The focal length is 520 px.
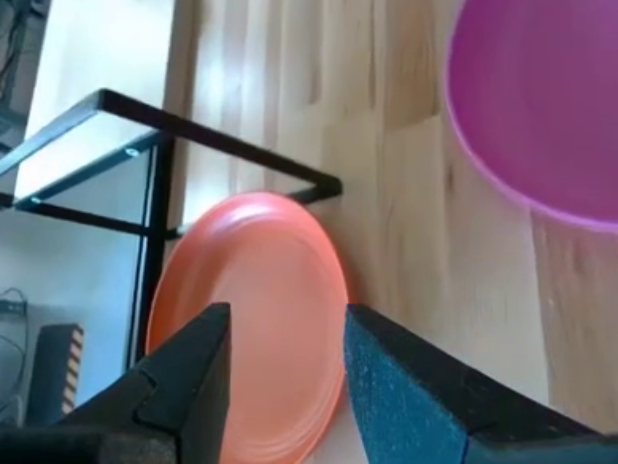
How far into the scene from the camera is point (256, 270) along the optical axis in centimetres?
38.3

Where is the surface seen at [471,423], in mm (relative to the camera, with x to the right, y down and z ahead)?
(19, 23, 63)

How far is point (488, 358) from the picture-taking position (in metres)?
0.267

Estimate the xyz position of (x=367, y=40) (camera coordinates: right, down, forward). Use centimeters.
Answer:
(4.1, -13.6, 37.5)

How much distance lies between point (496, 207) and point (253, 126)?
0.735 feet

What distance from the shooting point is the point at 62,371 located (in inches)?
91.38

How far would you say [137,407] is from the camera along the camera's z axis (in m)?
0.061

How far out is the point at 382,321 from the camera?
97mm

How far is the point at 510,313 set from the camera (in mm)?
266

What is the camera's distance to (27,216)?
316.9cm

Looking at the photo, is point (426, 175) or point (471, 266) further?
point (426, 175)

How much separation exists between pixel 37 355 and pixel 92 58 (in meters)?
2.688

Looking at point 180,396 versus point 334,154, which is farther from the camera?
point 334,154

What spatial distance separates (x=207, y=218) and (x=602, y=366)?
0.267 meters

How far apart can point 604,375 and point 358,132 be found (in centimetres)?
20.2

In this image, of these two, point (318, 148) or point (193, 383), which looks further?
point (318, 148)

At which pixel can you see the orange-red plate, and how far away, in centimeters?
(267, 313), 36.5 centimeters

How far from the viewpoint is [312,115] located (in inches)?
15.44
